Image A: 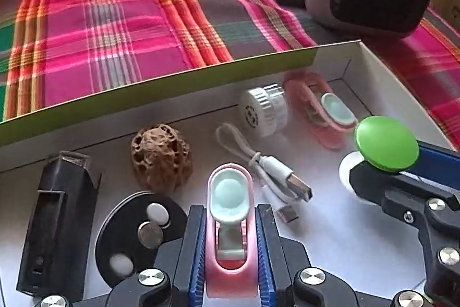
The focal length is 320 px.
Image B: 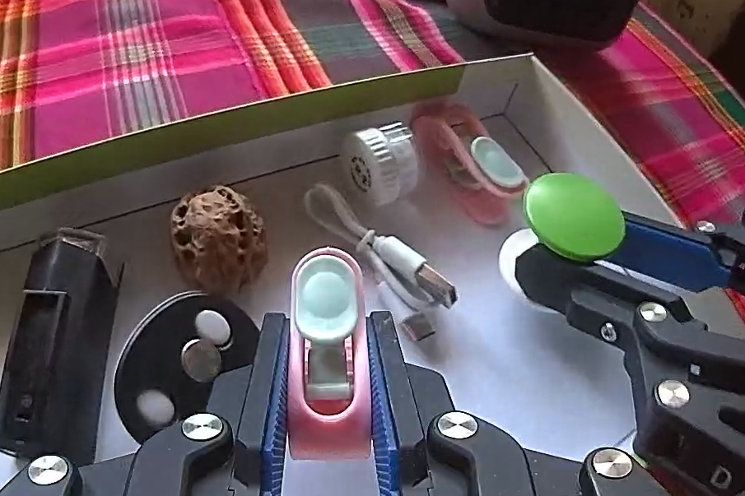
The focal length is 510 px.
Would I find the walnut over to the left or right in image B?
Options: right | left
left

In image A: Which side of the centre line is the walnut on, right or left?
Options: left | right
left

